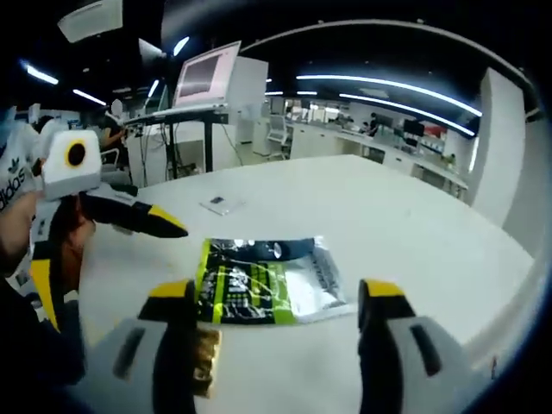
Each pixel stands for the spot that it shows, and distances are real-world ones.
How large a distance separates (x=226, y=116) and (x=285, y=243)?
4.437 m

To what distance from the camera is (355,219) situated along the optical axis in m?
0.322

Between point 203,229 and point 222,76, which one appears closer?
point 203,229

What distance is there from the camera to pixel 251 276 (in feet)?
0.613

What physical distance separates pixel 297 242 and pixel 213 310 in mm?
138

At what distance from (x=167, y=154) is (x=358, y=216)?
172.0 centimetres

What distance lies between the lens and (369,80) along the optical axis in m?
3.335

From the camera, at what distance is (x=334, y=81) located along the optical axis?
402.8 centimetres

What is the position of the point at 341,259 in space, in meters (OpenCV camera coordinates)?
(0.090, 0.073, 0.226)

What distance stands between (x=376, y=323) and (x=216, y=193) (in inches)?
13.89

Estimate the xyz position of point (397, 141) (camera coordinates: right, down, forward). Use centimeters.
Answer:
(310.2, -160.9, 365.0)

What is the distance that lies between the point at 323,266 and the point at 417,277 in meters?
0.152

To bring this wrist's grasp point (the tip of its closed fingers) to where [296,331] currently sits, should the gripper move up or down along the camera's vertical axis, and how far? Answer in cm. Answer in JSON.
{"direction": "down", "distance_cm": 5.9}

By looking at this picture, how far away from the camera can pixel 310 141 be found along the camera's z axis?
8.805 feet

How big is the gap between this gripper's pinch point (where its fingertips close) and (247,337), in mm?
69

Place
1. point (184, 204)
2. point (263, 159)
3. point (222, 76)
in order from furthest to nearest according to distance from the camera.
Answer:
point (263, 159), point (222, 76), point (184, 204)

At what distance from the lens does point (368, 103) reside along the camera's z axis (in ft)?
12.978

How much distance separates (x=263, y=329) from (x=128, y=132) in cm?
231.9

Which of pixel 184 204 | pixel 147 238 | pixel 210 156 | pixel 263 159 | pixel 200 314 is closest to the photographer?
pixel 200 314

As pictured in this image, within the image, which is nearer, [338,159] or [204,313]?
[204,313]

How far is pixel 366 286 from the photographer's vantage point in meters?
0.091

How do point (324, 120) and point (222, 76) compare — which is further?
point (324, 120)

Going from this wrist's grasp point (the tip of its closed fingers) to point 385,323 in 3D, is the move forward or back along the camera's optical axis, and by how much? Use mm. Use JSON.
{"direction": "back", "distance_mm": 71}

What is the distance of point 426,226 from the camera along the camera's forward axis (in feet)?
1.039

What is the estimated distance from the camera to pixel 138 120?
37.1 cm

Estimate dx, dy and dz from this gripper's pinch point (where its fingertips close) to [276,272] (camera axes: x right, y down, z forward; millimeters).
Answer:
(-10, 21, 68)

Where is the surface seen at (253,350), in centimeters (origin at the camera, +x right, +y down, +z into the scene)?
(-1.8, 12.1, 11.5)
